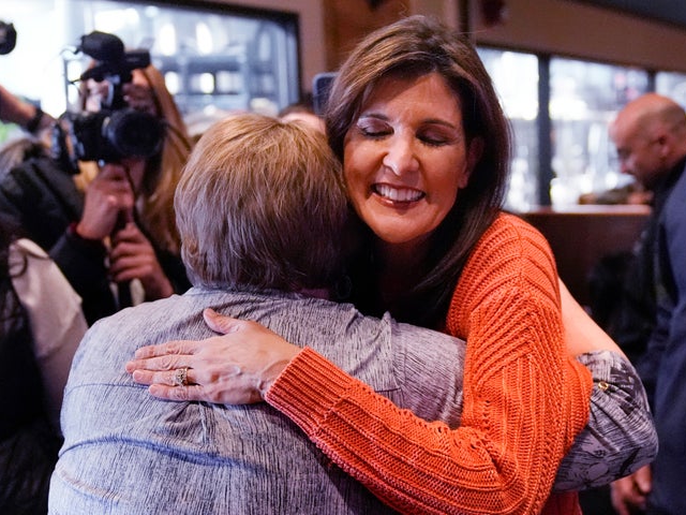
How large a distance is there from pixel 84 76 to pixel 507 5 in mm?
4572

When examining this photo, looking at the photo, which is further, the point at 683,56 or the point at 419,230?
the point at 683,56

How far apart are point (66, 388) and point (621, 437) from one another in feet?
2.69

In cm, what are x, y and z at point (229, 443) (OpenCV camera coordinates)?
(-14, 23, 90)

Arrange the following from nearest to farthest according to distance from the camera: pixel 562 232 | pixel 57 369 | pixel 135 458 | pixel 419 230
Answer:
pixel 135 458, pixel 419 230, pixel 57 369, pixel 562 232

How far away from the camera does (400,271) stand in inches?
52.9

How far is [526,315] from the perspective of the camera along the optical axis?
997mm

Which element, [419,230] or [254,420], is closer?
[254,420]

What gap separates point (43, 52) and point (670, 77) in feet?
23.7

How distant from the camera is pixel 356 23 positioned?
12.1ft

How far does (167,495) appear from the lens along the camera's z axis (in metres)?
0.89

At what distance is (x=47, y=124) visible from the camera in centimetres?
213

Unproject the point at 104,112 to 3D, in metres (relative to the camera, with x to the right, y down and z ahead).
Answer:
(-0.57, -0.34, 1.74)

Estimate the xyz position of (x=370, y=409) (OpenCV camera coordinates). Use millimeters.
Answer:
(33, 185, 888)

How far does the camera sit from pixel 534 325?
39.2 inches

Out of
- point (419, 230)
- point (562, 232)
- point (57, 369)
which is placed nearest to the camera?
point (419, 230)

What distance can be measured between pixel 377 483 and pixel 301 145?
478 millimetres

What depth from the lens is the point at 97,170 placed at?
2.18 m

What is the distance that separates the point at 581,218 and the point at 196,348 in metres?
3.14

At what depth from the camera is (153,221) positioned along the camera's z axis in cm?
206

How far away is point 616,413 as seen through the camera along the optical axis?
1.07 meters

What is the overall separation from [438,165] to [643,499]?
1.41 meters

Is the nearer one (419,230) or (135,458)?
(135,458)
